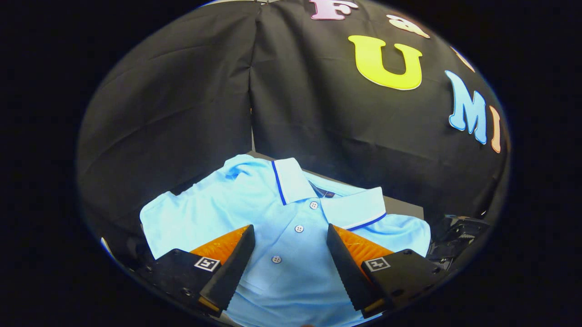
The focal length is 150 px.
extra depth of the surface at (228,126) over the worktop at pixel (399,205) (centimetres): 42.0
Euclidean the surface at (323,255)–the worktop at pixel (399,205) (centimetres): 17.6
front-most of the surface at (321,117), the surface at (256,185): surface at (256,185)
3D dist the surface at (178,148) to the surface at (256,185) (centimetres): 55.8
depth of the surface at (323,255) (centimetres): 12.3
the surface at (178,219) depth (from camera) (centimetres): 15.2
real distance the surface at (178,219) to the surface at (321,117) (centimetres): 64.3
